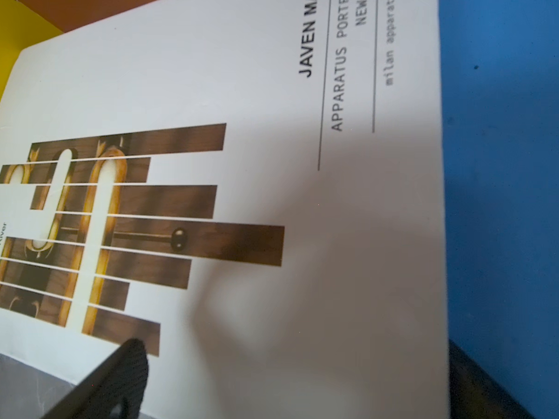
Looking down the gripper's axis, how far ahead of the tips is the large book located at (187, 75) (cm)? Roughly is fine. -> approximately 9cm
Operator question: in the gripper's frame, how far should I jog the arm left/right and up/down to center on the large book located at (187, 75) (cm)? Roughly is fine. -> left 4cm, then up 6cm
